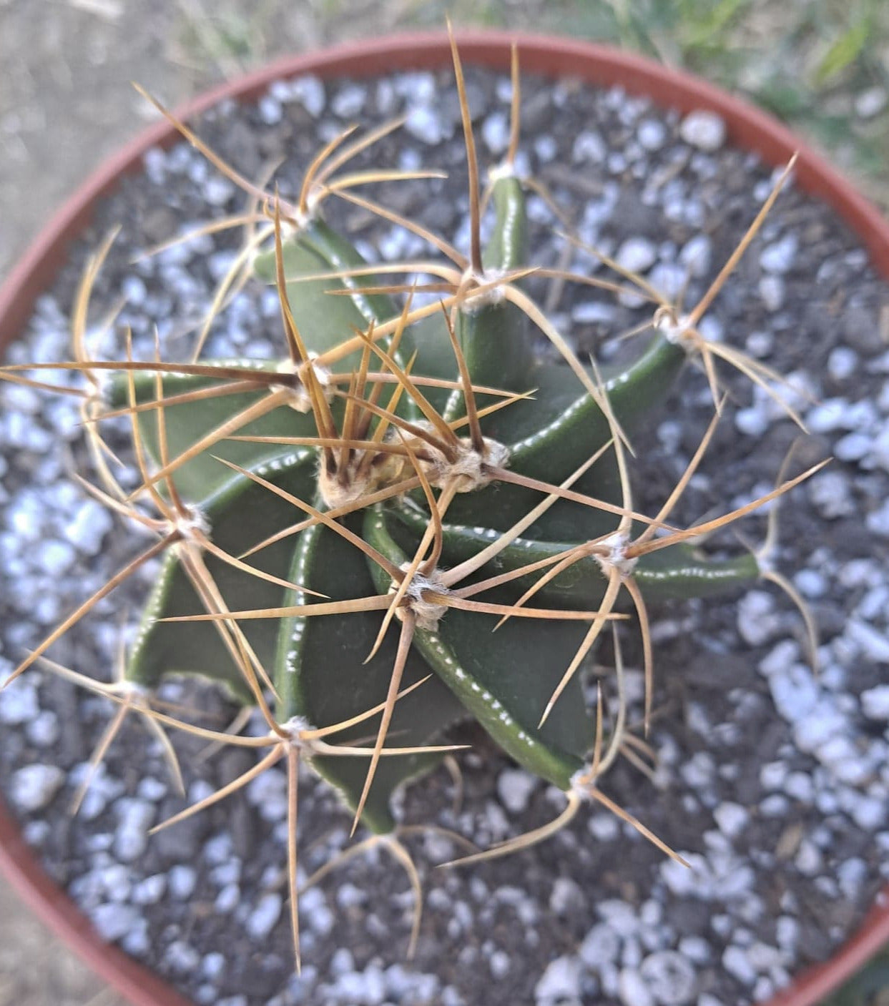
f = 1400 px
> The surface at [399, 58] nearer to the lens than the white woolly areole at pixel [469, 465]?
no
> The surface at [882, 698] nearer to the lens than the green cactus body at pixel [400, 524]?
no
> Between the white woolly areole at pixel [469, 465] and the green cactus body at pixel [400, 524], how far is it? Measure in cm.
approx 1.4 cm
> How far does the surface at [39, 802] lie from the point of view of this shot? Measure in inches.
The camera is 8.4 in from the surface at [39, 802].
